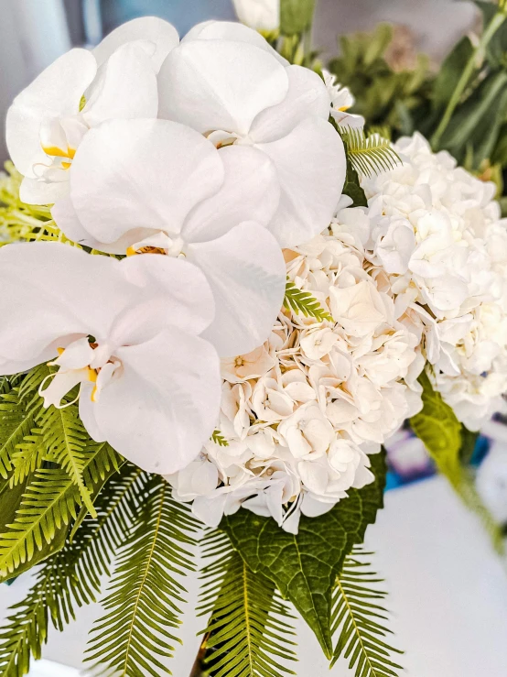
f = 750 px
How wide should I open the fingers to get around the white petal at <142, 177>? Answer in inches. Something like 2.0 in.
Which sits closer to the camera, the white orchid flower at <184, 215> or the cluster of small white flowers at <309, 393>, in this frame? The white orchid flower is nearer the lens.
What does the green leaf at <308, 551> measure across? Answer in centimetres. Best guess: 7.5 cm.
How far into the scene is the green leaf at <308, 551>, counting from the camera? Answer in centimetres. That's 33.2 cm.
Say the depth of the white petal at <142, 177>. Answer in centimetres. It's roughly 25.0 cm from the lens.
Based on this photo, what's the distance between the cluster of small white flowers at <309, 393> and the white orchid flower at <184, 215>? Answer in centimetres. Straight line: 8.9 cm.
